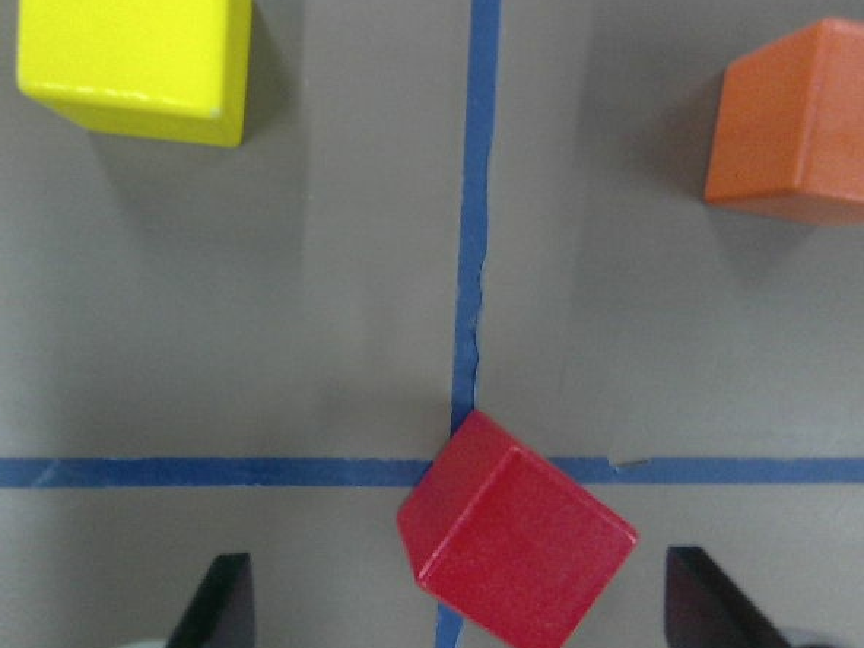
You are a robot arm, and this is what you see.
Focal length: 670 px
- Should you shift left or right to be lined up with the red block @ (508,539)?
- right
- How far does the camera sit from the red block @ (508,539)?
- approx. 21.3 cm
